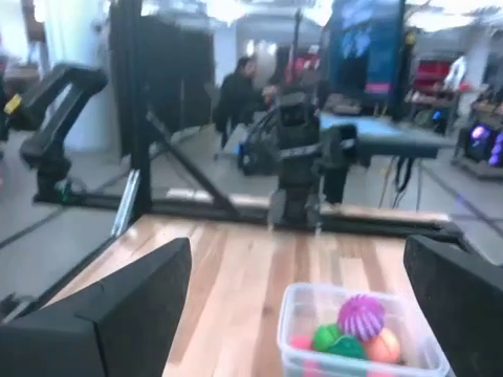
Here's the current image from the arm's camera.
Question: In this wrist-cam shot, is the spiky purple ball located at column 361, row 314 on the left or the right side of the fingers?
Answer: Right, no doubt.

Question: What's the range from the camera to the spiky purple ball located at column 361, row 314 in millimetres?
Answer: The camera is 387 mm from the spiky purple ball located at column 361, row 314.

Question: Up or down from the gripper's aim in the wrist cam: how far to the spiky purple ball located at column 361, row 314 in millimetres?
Answer: That's 211 mm down, gripper frame.

